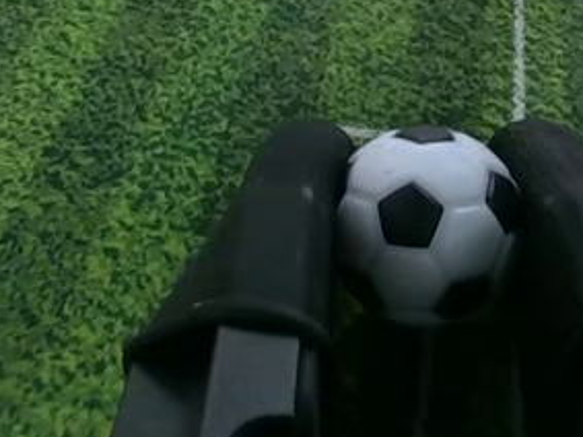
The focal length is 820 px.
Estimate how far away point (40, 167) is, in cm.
11.9
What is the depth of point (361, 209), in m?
0.084
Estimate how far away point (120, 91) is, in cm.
13.0
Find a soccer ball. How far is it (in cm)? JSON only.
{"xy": [421, 223], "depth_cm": 8.2}
